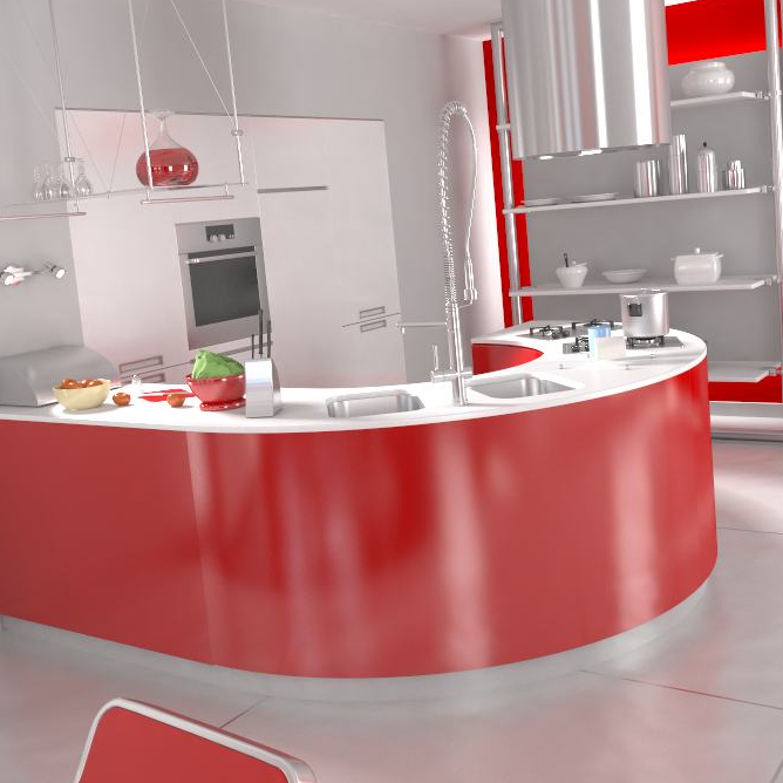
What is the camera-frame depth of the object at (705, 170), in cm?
574.4
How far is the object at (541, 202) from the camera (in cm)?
638.1
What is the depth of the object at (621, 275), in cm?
634.8
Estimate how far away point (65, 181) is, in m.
3.757
